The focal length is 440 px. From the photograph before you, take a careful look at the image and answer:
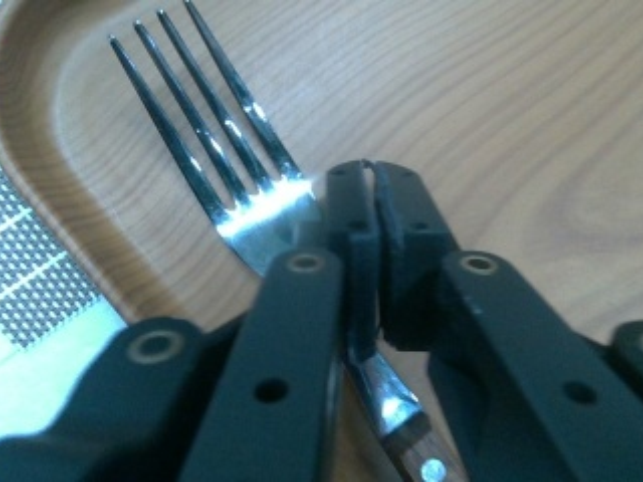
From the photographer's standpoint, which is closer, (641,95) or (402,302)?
(402,302)

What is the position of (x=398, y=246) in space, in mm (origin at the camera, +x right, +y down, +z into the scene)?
(15, 1, 81)

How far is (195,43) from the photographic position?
0.10 metres

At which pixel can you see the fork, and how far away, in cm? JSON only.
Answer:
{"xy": [244, 191], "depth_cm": 10.4}

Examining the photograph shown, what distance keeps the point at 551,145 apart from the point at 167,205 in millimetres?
102

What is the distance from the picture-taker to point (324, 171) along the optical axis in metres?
0.11

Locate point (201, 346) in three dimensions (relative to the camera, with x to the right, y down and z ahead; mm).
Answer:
(-17, 15, 64)

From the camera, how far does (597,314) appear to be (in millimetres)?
119

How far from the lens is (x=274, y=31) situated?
106 mm

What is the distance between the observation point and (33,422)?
0.10m

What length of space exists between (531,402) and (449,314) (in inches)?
1.05

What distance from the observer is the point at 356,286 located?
8.4 cm

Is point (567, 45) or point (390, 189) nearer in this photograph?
point (390, 189)

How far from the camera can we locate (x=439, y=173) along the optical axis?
112 millimetres

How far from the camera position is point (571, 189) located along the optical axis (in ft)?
0.39

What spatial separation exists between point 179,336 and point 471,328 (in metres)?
0.04

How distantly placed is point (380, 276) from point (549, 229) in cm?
6.0
